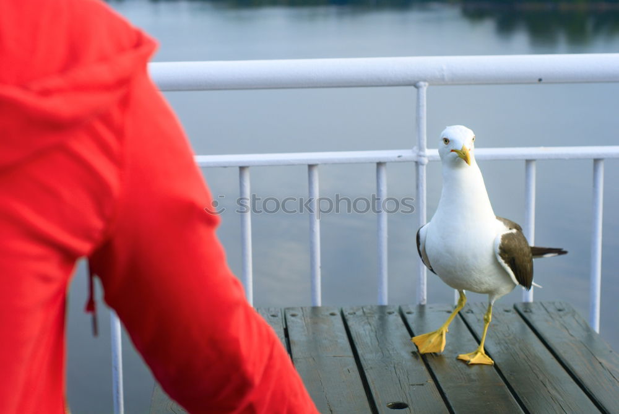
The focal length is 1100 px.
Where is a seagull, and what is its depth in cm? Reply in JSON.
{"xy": [472, 242], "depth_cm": 188.5}
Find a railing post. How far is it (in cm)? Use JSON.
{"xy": [422, 182], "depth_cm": 219.6}
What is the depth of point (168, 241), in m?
0.984
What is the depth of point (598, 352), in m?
1.888
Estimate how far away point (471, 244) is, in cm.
188.5
